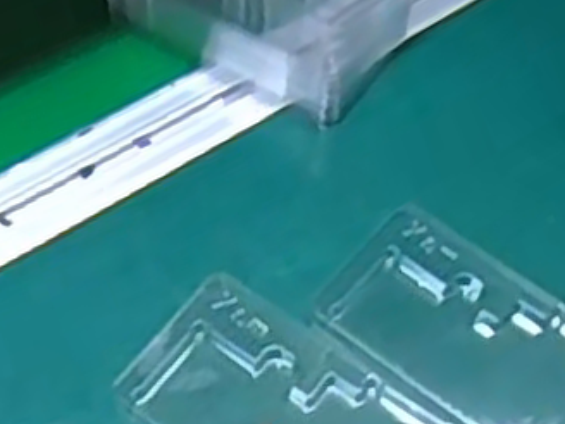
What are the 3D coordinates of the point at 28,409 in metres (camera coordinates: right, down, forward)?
(-0.097, 0.075, 0.431)

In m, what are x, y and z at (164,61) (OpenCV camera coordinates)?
(-0.057, -0.072, 0.553)

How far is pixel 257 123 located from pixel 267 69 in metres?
0.03

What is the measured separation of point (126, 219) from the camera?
0.49 meters

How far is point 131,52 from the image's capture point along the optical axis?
1.816ft

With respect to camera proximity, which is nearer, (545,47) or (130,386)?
(130,386)

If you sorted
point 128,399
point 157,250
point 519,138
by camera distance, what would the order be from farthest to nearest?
point 519,138 → point 157,250 → point 128,399

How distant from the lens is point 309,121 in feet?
1.74

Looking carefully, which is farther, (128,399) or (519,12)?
(519,12)

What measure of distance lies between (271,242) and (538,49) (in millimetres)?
179

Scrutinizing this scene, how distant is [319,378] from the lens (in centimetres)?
44.9

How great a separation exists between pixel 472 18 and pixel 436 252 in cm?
14.8

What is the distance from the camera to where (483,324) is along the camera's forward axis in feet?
1.56

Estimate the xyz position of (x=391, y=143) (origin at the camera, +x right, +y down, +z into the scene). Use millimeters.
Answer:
(49, -31, 524)

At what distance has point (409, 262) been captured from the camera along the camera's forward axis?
48.4 cm

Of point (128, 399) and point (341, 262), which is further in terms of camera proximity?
point (341, 262)

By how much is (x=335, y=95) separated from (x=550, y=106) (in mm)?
111

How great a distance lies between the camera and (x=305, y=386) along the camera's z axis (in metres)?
0.45

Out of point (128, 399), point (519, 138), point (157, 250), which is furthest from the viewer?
point (519, 138)

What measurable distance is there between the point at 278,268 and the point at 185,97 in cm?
10.5

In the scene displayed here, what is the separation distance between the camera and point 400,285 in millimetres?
483

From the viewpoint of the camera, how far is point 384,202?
1.655ft

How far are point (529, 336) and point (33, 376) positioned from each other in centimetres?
20.1
